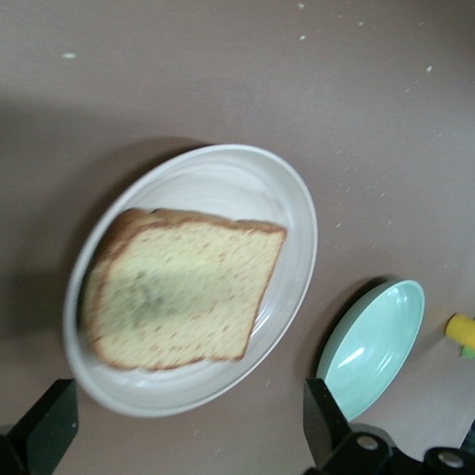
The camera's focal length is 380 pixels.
Q1. If the blue plate near (367,348) were pushed sideways toward the image's nearest edge, would it go left or right?
A1. right

Q2. Sliding the blue plate near (367,348) straight sideways out of the frame, which way is the shorter trip, left or right?
A2. right

